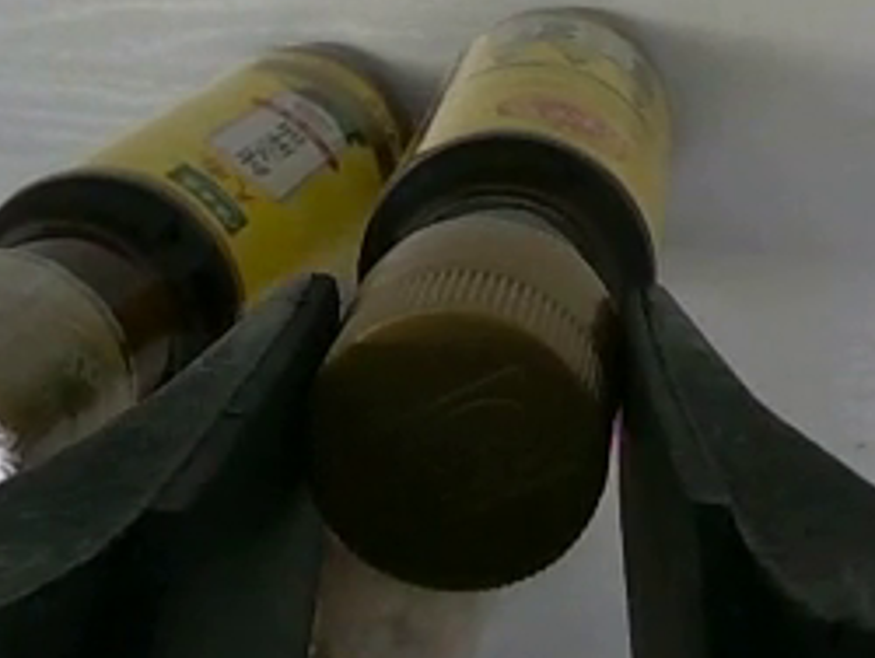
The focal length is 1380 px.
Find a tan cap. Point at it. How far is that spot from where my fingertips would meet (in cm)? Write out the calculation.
Where the fingertips would meet: pixel (474, 313), depth ≈ 14.9 cm
Tan cap: pixel (463, 407), depth ≈ 12.3 cm
Forward = object depth - fingertip depth = 12.3 - 14.9 = -2.6 cm
Right of the fingertips ≈ 0.0 cm
Down from the fingertips ≈ 0.5 cm
Distance = √(forward² + right² + down²) = √((-2.6)² + 0.0² + 0.5²) = 2.6 cm
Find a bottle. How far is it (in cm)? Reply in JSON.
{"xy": [103, 278], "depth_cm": 15.5}
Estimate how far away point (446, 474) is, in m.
0.124
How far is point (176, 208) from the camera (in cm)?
17.4
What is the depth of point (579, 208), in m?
0.157
